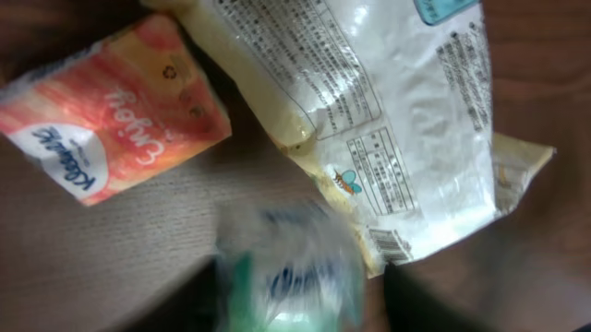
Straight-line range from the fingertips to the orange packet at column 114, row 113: 3 in.
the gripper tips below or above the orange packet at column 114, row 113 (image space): Below.
